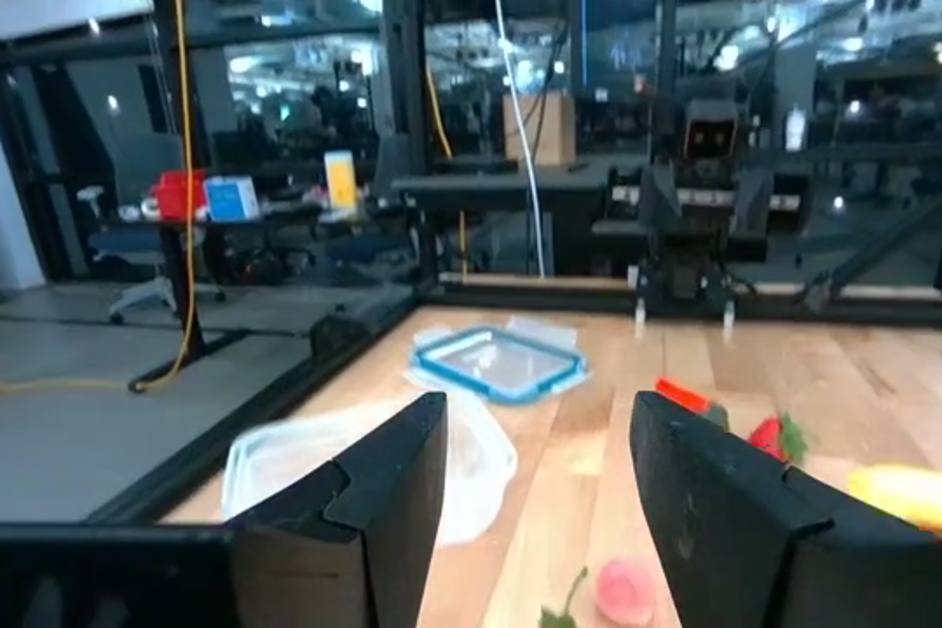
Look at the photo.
### Which way should the end effector shift to line up with the strawberry @ (775,436), left or right?
[A] right
[B] left
[A]

### Which way should the end effector shift to line up with the pink fruit, left or right?
[A] left
[B] right
[B]

### Tell me whether the jaws would still fall short of the pink fruit once pushed 21 centimetres along their axis.
[A] Yes
[B] No
[B]

### Forward distance along the gripper's pointing direction, fingertips to the strawberry @ (775,436)?
[A] 8.0 centimetres
[B] 14.6 centimetres
[C] 26.5 centimetres
[C]

